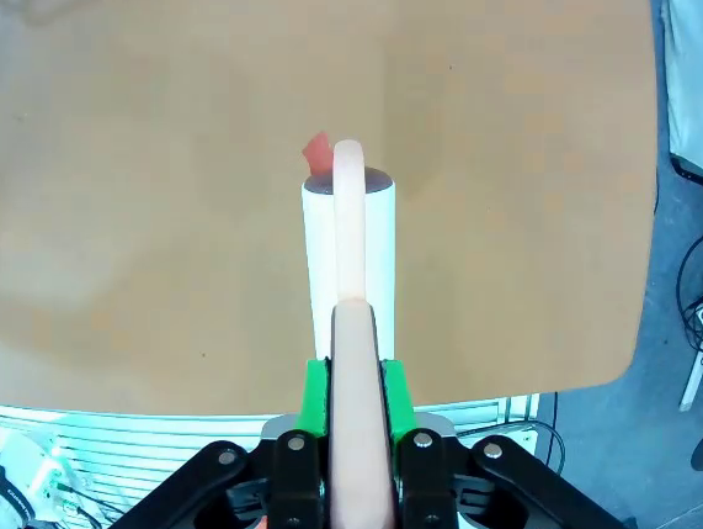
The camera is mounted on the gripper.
Query: How far into the scene is the point at (x=292, y=476), counting from the camera?
Result: Its depth is about 9.7 cm.
Query: Can you estimate how far the point at (x=129, y=455) is from the point at (x=181, y=61)?
Result: About 63.7 cm, straight-line.
Query: What distance separates the point at (x=623, y=294) from the camera?
Result: The point at (x=623, y=294) sits about 39.2 cm away.
Query: Say whether the point at (x=459, y=47) sits closer to the lens than the lint roller at pixel (x=349, y=259) does.
Result: No.
Query: What's the range from the camera to the point at (x=181, y=61)?
Result: Estimated at 34.3 cm.
Query: How far back from the lens is the point at (x=291, y=328)?
Result: I'd say 43.1 cm.
Query: what is distance of the point at (x=129, y=455) to the camera
Result: It's 65.7 cm away.
Query: Could you estimate how far the point at (x=53, y=16) is from the camera?
Result: Around 32.6 cm.
